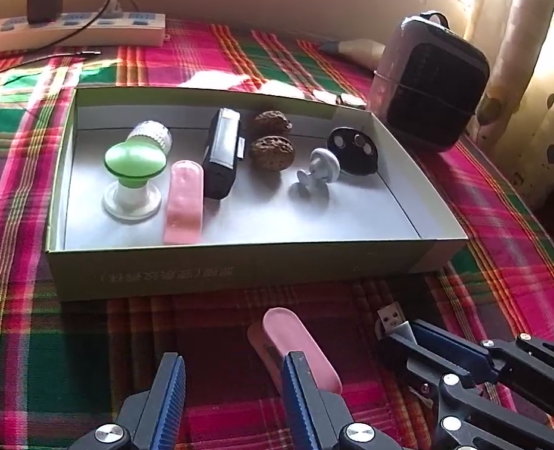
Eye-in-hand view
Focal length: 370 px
What is the depth value of the spot at pixel (105,302)? In m, please. Just the number.
Answer:
0.151
Is the spot at pixel (324,246) more than 0.1 metres from where the picture was taken? Yes or no?
Answer:
yes
Is the spot at pixel (117,75) more remote from the camera than the spot at pixel (207,159)? Yes or no?
Answer:
yes
In terms of distance from the camera, by what margin does the spot at pixel (332,167) exceed the spot at pixel (350,256)? In m, please. Just the number.
Answer:
0.063
Say how far the spot at pixel (324,246) is from the spot at pixel (117,75). In m, please. Just the number.
Answer:
0.263
Under 0.2 metres from the camera, the spot at pixel (21,409)? Yes or no?
Answer:
yes
Distance of the spot at pixel (350,256) relative to the spot at pixel (21,409)? In m, please. Just the number.
Answer:
0.170
